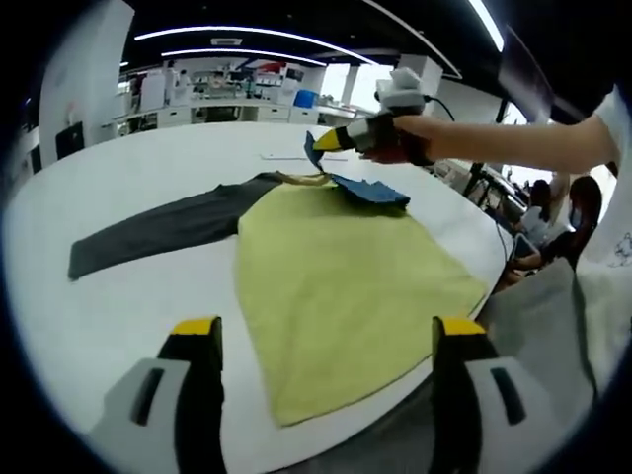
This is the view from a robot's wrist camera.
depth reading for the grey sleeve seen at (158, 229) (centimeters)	24
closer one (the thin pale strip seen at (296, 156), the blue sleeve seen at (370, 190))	blue sleeve
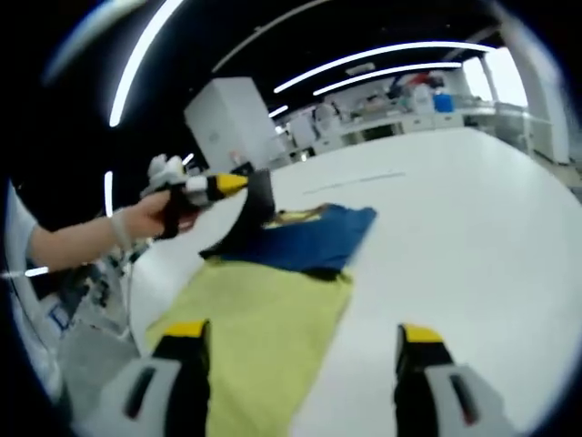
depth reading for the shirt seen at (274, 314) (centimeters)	21
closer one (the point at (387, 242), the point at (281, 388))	point at (281, 388)
